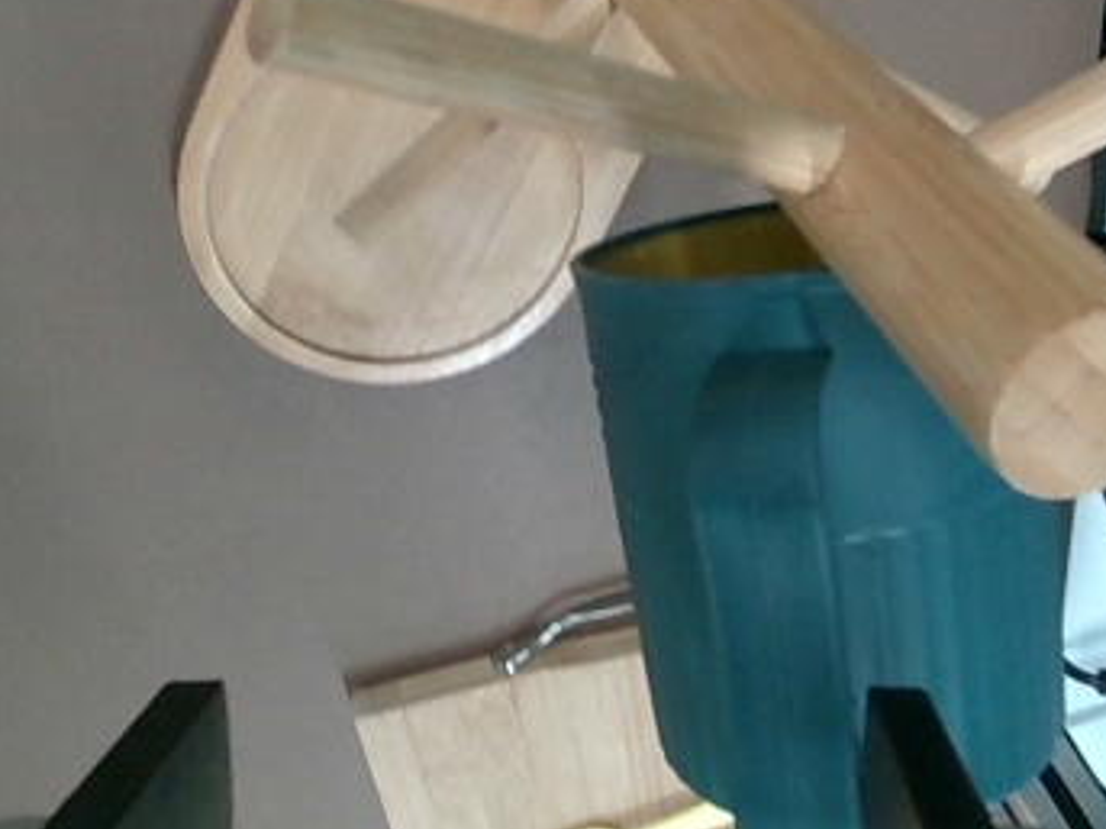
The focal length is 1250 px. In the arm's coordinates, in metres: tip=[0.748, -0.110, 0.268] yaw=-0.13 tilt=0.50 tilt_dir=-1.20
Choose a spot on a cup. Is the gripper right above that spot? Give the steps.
Cup: pixel (823, 543)
Where the gripper would land: (365, 95)
Error right in the image ≈ 0.044 m
Error up in the image ≈ 0.019 m (as if seen from straight overhead; perspective puts the point's pixel below the landing spot)
Image right, in the arm's axes = (cos(yaw), sin(yaw)) = (cos(-0.13), sin(-0.13)) = (0.992, -0.130)
Image up, in the arm's axes = (-sin(yaw), cos(yaw)) = (0.130, 0.992)
Move = error right · image right + error up · image up = 0.044 · (0.992, -0.130) + 0.019 · (0.130, 0.992) = (0.046, 0.013) m
Target = tip + move = (0.748, -0.110) + (0.046, 0.013) = (0.794, -0.097) m
Length of the move = √(0.046² + 0.013²) = 0.048 m
Lined up (within 0.02 m)? 0.048 ≥ 0.02, so no
